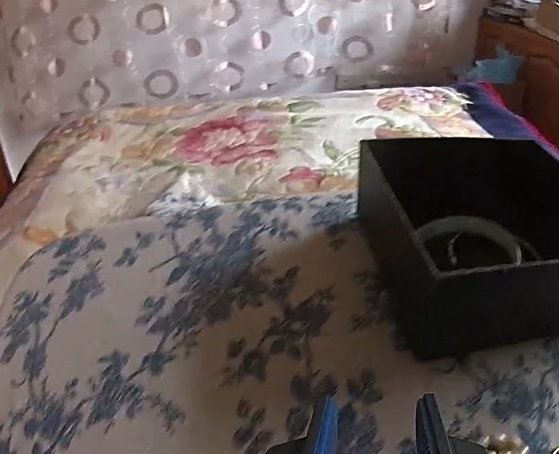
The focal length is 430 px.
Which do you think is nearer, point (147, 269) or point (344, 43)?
point (147, 269)

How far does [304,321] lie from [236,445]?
0.076 meters

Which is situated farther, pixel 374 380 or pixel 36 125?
pixel 36 125

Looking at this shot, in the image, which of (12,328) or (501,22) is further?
(501,22)

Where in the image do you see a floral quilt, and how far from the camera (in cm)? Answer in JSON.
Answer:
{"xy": [238, 139], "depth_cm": 111.0}

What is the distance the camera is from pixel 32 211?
805 millimetres

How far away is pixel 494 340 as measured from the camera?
0.602 ft

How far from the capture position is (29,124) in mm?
1863

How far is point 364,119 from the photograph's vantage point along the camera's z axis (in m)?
1.177

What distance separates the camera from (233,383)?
0.189 meters

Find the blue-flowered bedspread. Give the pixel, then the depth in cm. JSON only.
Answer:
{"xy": [154, 315], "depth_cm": 23.1}

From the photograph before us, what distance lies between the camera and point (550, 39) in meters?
1.454

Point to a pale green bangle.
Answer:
(473,238)

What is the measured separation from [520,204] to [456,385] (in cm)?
15.7

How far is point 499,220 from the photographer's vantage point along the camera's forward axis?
0.269 metres

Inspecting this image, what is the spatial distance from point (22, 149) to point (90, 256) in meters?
2.067

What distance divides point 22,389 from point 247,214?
18.5cm

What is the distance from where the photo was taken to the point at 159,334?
21.8 cm

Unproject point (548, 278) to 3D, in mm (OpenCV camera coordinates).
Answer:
(116, 20, 160)

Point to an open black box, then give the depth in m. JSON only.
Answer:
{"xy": [519, 301], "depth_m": 0.167}

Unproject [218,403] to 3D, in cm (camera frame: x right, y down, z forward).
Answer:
(-3.0, 7.7, 18.1)
